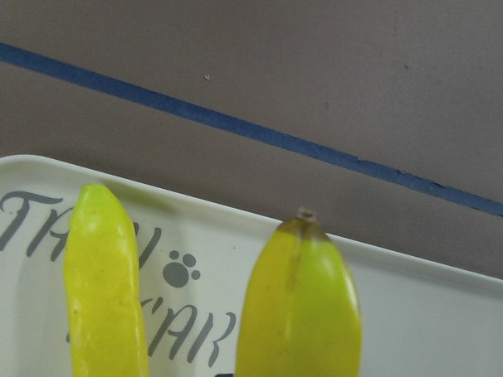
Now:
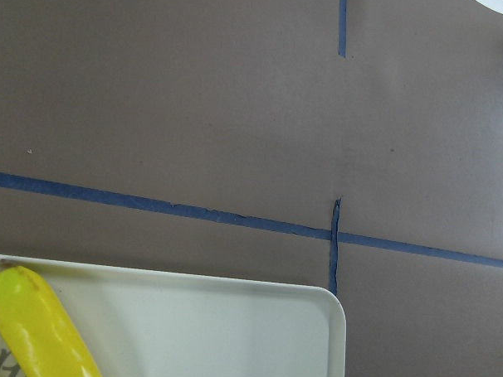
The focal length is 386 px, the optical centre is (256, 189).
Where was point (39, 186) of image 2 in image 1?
[215, 119]
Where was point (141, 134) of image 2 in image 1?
[328, 70]
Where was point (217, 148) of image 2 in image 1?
[414, 97]
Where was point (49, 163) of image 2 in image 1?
[227, 94]
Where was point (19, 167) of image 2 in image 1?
[195, 95]
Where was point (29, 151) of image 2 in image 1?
[207, 76]
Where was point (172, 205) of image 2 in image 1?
[359, 160]
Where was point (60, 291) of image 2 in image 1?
[232, 248]
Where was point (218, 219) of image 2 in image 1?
[412, 186]
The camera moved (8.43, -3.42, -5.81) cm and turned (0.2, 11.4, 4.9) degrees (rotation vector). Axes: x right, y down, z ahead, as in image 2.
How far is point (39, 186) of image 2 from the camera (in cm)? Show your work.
Match in image 1: (215, 119)
Lens distortion: small
Corrected for the turn = (215, 119) rotated by (-0.2, -11.4, -4.9) degrees = (129, 125)
Disparity in x = 129 - 39 = 90 px
Pixels from centre = 129 - 256 = -127 px
Depth = (focal length * move right - pixels from centre * move ahead) / disparity = (386 * 8.43 - (-127) * (-5.81)) / 90 = (3253.98 - 737.87) / 90 = 2516.11 / 90 = 28.0 cm
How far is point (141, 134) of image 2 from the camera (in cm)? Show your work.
Match in image 1: (328, 70)
Lens distortion: small
Corrected for the turn = (328, 70) rotated by (-0.2, -11.4, -4.9) degrees = (240, 71)
Disparity in x = 240 - 141 = 99 px
Pixels from centre = 240 - 256 = -16 px
Depth = (focal length * move right - pixels from centre * move ahead) / disparity = (386 * 8.43 - (-16) * (-5.81)) / 99 = (3253.98 - 92.96) / 99 = 3161.02 / 99 = 31.9 cm
